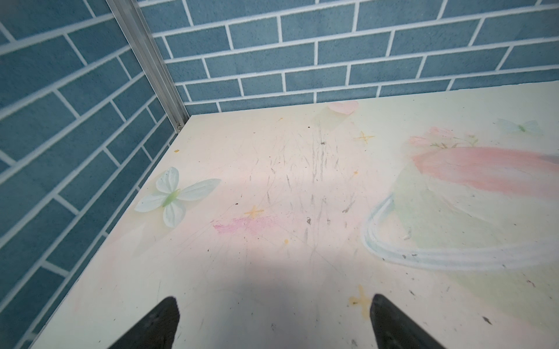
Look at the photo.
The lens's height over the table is 19 centimetres.
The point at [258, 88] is 2 centimetres above the table.
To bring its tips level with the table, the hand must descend 8 centimetres.
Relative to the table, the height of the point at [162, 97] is 4 centimetres.
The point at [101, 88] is 10 centimetres above the table.
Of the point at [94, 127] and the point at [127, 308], the point at [94, 127] is higher.
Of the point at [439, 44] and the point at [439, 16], the point at [439, 16] is higher.
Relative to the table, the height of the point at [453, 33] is 7 centimetres.
